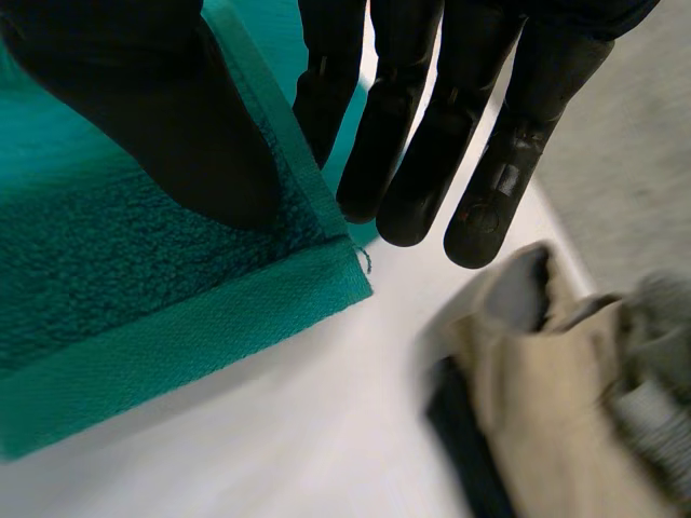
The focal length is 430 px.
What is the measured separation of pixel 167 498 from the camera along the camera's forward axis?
0.161 meters

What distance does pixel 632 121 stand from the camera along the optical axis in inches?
20.93

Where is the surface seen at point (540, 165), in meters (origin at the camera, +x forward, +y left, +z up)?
(0.580, -0.272, 0.123)

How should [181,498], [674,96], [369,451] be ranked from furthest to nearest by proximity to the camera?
[674,96] → [369,451] → [181,498]

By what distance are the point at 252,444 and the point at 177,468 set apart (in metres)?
0.032

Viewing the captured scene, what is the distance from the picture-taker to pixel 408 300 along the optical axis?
282 millimetres

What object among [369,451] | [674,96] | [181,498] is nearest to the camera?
[181,498]

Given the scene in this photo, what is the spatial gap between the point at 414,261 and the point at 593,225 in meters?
0.422

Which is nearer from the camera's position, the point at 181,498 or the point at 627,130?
the point at 181,498

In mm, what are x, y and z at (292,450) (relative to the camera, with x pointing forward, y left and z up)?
(195, 23, -90)

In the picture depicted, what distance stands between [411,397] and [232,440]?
0.371 feet

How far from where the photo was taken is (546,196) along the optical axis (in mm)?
540

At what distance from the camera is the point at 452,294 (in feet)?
1.032

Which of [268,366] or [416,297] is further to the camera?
[416,297]

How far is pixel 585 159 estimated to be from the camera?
0.576 m

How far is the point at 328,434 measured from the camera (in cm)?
20.9

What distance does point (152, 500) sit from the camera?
15.8cm

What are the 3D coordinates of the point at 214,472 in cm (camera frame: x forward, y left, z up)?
(17.3, 5.2, -8.9)

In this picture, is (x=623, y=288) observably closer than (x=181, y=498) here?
No

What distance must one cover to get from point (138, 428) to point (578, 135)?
24.34 inches

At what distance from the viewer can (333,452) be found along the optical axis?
20.7 cm

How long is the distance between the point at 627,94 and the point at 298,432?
1.890ft
